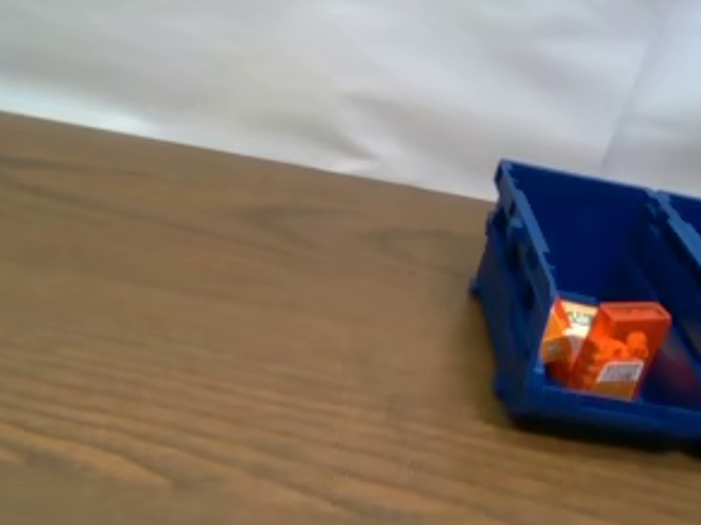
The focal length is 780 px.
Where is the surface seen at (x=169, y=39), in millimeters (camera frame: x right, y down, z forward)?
(-133, -163, 571)

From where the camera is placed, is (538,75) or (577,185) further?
(538,75)

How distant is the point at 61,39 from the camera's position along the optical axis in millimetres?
575

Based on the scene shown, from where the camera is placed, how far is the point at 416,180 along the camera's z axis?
2.036 feet

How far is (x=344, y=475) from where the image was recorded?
0.342 m

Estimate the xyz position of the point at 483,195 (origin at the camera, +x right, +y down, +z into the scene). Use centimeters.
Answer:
(10.5, -5.2, 62.6)

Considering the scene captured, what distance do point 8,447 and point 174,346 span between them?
4.03 inches

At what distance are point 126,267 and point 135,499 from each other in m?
0.178

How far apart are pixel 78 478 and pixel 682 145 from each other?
1.611 feet

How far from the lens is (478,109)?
1.923ft

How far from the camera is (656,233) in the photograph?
0.455 m

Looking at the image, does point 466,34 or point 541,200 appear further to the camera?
point 466,34

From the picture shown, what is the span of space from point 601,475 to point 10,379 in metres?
0.284

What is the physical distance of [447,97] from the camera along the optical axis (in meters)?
0.583

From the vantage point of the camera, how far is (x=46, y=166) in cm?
54.0

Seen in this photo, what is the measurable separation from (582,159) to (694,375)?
0.256 m

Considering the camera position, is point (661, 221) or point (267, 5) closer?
point (661, 221)

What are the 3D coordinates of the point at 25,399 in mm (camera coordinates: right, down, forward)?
(-147, 62, 341)

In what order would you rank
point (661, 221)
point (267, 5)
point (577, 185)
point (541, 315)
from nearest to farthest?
1. point (541, 315)
2. point (661, 221)
3. point (577, 185)
4. point (267, 5)

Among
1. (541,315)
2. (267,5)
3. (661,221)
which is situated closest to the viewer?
(541,315)

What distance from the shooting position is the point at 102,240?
46.9 centimetres

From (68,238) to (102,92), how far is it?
17.5cm

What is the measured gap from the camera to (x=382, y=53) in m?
0.568
